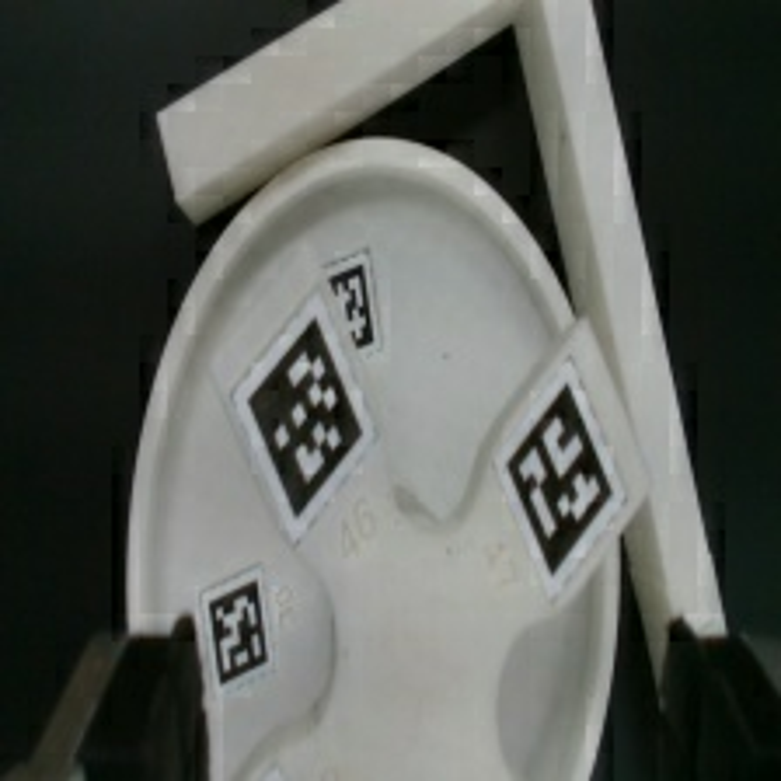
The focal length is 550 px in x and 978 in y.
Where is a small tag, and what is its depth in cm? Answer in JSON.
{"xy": [566, 461], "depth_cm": 13.9}
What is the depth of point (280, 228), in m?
0.23
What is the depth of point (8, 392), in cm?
22.9
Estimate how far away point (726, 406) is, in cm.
26.4
